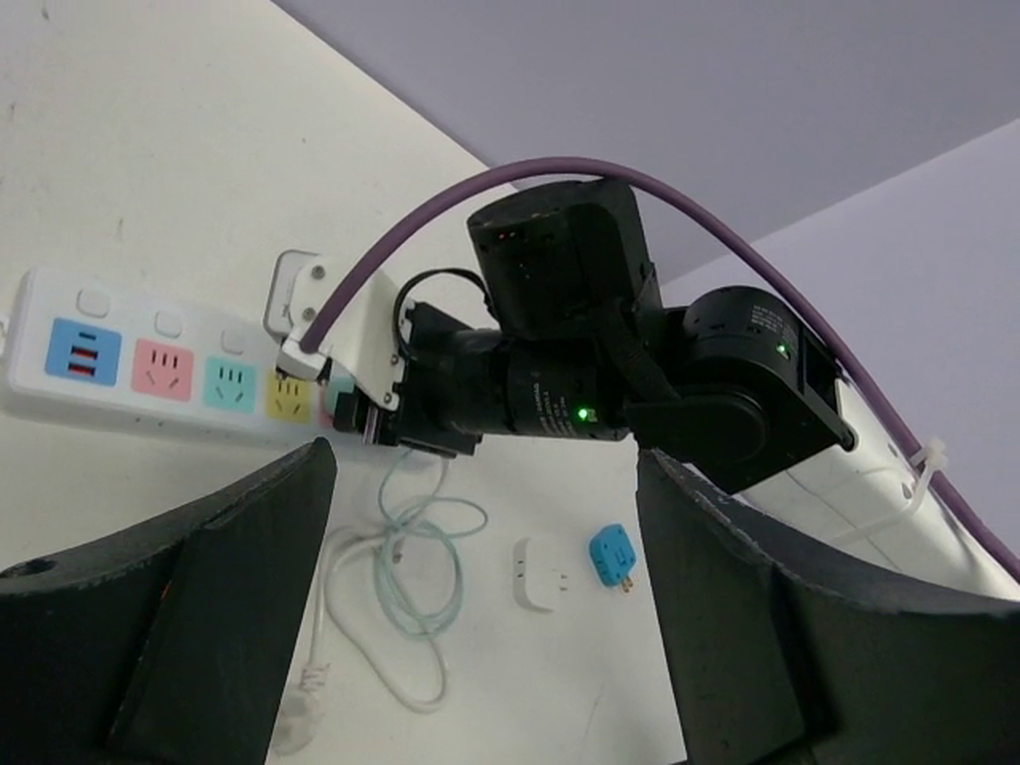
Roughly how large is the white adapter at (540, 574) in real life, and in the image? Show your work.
Real span: about 6.7 cm
Endpoints: (540, 541), (540, 611)
Span in pixels = 611 - 541 = 70 px
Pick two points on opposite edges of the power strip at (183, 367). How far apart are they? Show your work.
Real span: about 8.4 cm
Endpoints: (173, 435), (193, 305)
Span in pixels = sqrt((193 - 173)^2 + (435 - 305)^2) = 132 px
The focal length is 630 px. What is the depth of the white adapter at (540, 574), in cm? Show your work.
Distance from the camera = focal length * real span / span in pixels = 630 * 6.7 / 70 = 60.3 cm
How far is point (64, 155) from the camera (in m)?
0.395
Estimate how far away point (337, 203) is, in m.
0.568
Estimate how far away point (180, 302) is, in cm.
42.4
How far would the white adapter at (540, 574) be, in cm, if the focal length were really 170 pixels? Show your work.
Distance from the camera = focal length * real span / span in pixels = 170 * 6.7 / 70 = 16.3 cm
